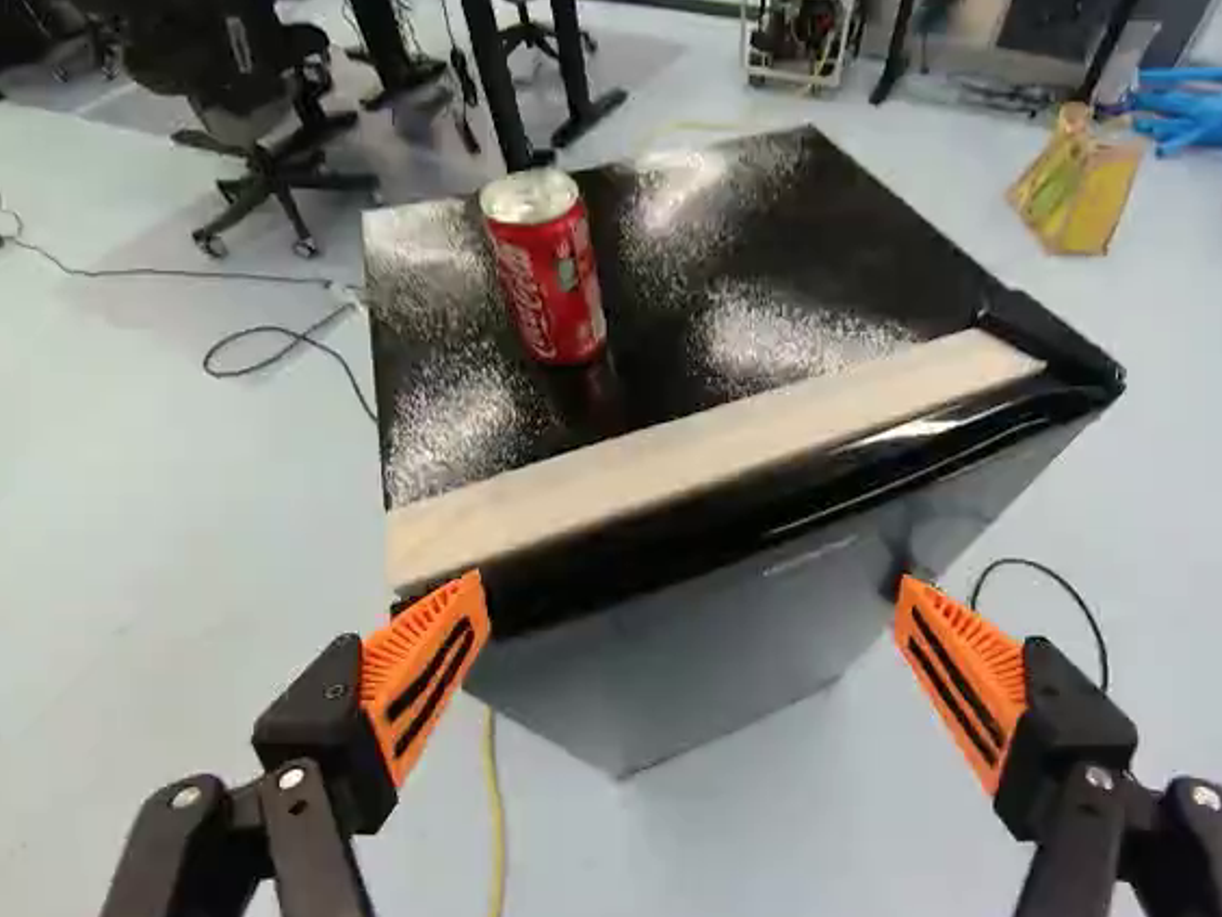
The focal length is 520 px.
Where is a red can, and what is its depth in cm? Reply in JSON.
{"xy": [536, 217], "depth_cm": 28.0}
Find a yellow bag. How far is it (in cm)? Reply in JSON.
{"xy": [1071, 191], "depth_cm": 173.8}
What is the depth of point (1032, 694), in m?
0.122
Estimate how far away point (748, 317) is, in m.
0.394
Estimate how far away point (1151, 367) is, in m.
1.498
